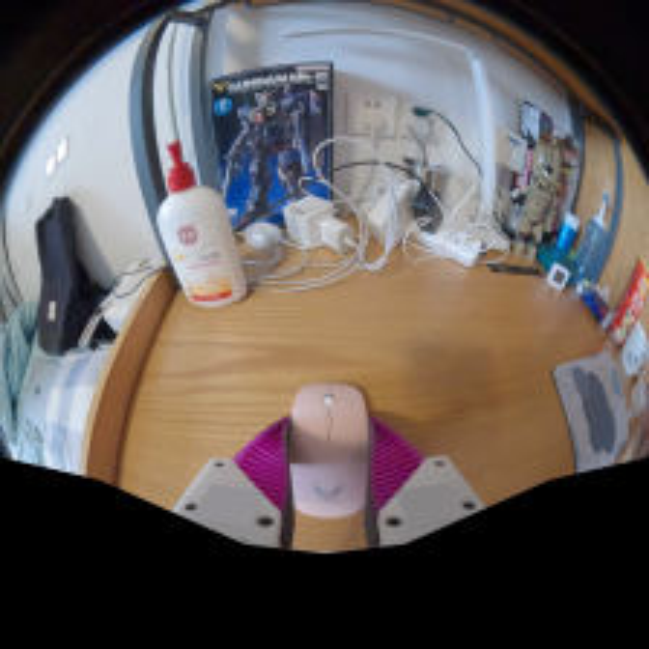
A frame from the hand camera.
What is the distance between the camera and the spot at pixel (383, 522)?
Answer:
Approx. 6.1 cm.
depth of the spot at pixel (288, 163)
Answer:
Approx. 34.1 cm.
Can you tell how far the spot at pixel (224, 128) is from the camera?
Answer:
Approx. 27.8 cm.
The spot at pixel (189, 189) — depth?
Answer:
Approx. 19.4 cm.
